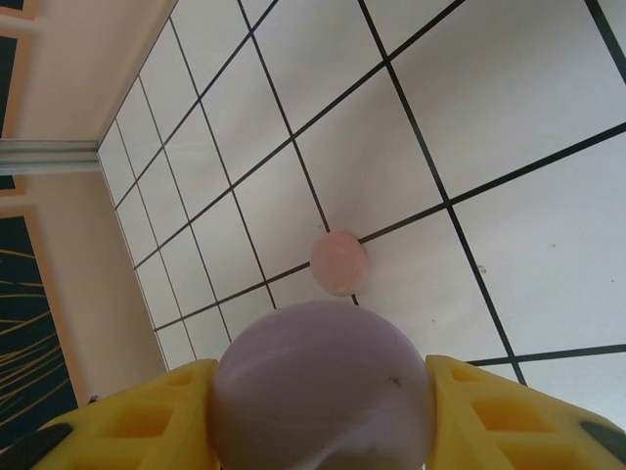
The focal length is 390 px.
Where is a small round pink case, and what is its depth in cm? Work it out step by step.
Location: (339, 262)
Opposite edges: (340, 231), (340, 296)
Size in the image = 296 - 231 = 65 px
Actual size ~ 4.9 cm
Distance from the camera = focal length * actual size / size in the image = 390 * 4.9 / 65 = 29.4 cm
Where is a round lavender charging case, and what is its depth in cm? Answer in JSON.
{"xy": [320, 387], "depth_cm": 6.8}
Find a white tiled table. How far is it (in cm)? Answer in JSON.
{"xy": [509, 128], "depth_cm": 20.6}
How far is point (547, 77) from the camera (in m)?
0.19
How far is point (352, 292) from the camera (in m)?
0.29
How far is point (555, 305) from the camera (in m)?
0.21
